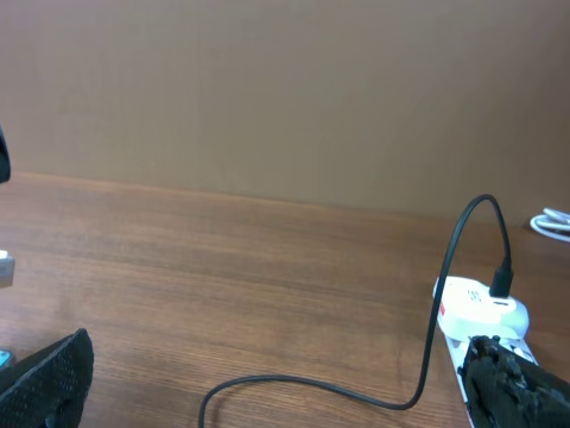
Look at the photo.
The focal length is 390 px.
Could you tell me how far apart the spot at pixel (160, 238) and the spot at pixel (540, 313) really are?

~46.2 centimeters.

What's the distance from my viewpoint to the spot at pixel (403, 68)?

~54.8 centimeters.

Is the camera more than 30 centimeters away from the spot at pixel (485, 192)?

Yes.

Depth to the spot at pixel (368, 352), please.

~35.2 centimeters.

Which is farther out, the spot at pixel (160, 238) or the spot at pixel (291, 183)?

The spot at pixel (291, 183).

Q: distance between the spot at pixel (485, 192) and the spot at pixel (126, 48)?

~60.0 centimeters.

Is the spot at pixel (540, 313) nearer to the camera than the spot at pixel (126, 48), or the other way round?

The spot at pixel (540, 313).

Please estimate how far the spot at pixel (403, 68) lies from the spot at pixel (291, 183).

~24.1 centimeters.

